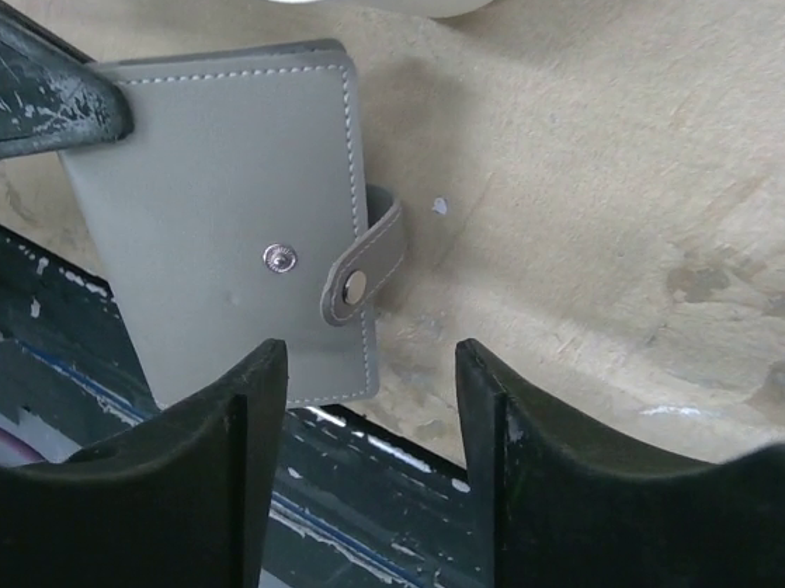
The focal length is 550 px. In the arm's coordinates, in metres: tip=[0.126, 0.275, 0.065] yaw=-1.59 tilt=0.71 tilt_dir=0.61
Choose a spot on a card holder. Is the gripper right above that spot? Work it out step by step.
Card holder: pixel (240, 228)
Spot straight below the gripper: (443, 290)
Gap right in the picture ≈ -0.037 m
Gap up in the picture ≈ 0.032 m
Picture right, in the arm's axes = (cos(yaw), sin(yaw)) = (cos(-1.59), sin(-1.59)) = (-0.019, -1.000)
Picture up, in the arm's axes = (-sin(yaw), cos(yaw)) = (1.000, -0.019)
Move = gap right × picture right + gap up × picture up = -0.037 × (-0.019, -1.000) + 0.032 × (1.000, -0.019) = (0.033, 0.036) m
Target = tip + move = (0.126, 0.275) + (0.033, 0.036) = (0.159, 0.311) m
Distance to move = √(0.033² + 0.036²) = 0.049 m
Lined up (within 0.02 m)? 0.049 ≥ 0.02, so no
